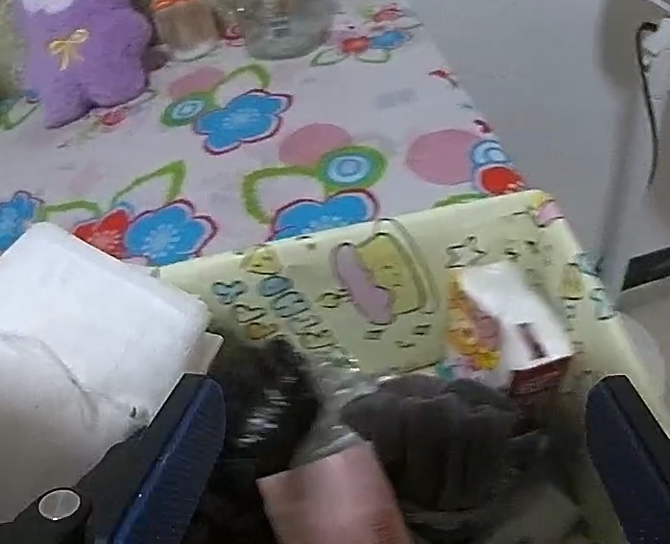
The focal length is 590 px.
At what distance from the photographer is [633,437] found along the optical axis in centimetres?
9.0

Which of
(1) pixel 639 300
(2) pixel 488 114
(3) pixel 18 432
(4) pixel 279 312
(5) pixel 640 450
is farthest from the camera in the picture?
(1) pixel 639 300

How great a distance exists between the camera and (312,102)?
0.470 m

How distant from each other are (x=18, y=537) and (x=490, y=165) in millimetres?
352

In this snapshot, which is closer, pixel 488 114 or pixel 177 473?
pixel 177 473

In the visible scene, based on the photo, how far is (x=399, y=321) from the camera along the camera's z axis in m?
0.228

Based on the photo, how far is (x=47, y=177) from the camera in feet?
1.577

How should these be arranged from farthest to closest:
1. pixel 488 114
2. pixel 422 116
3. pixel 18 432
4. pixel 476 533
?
1. pixel 488 114
2. pixel 422 116
3. pixel 476 533
4. pixel 18 432

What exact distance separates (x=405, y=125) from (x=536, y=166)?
503 mm

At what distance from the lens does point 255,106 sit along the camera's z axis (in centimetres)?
48.4

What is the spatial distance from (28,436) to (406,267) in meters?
0.139

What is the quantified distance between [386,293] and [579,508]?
0.351 ft

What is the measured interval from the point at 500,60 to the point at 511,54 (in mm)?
17

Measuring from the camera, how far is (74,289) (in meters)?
0.135

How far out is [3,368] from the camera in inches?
4.94

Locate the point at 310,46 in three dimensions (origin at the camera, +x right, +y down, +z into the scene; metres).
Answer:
(-0.027, -0.214, 0.536)

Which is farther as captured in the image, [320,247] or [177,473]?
[320,247]

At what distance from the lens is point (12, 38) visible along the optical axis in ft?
1.995

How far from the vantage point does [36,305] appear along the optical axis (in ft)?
0.437

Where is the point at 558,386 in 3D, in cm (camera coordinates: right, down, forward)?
(7.2, 3.8, 18.1)

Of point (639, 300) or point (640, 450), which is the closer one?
point (640, 450)

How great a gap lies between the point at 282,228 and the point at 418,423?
215 mm

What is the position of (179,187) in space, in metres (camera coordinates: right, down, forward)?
(-0.115, -0.060, 0.423)
